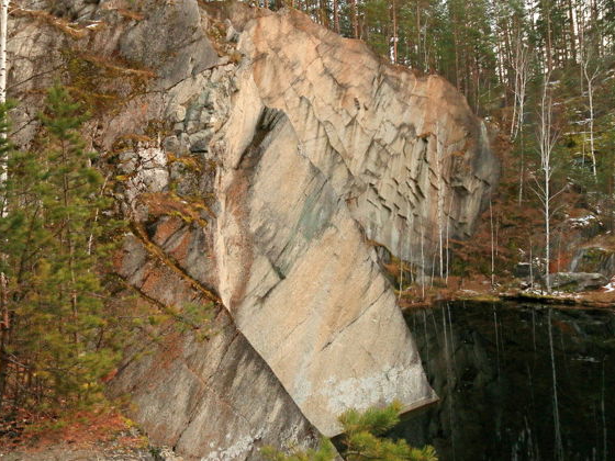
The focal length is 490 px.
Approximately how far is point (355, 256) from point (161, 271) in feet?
23.5

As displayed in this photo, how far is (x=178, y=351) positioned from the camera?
10015 millimetres

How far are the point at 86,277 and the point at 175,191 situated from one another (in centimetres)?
565

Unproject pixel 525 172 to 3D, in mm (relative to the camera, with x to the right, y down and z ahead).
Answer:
(18907, -4999, 41831)

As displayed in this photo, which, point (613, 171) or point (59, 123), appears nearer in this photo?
point (59, 123)

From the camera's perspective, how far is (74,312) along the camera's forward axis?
7287 mm

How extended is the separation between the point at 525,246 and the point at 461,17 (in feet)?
78.3

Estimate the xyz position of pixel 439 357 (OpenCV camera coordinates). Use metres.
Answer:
(5.97, 5.72, 21.82)

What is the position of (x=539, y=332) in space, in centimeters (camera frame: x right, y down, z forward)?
(1180, 516, 2449)

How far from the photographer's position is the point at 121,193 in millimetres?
11816

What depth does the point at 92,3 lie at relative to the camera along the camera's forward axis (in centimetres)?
1467

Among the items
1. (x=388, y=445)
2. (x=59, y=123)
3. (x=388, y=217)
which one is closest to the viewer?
(x=388, y=445)

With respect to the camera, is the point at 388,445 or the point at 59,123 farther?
the point at 59,123

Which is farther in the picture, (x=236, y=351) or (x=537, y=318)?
(x=537, y=318)

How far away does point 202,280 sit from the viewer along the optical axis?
11.5 m

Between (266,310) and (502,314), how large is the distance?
65.7 ft

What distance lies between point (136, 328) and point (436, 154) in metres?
33.2

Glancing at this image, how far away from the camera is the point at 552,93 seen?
49.9 m

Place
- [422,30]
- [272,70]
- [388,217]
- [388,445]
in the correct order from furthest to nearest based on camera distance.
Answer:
[422,30]
[388,217]
[272,70]
[388,445]

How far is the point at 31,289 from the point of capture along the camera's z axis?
729 centimetres

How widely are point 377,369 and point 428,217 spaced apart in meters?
25.3

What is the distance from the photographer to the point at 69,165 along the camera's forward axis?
747 centimetres

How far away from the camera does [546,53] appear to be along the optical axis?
5431 cm
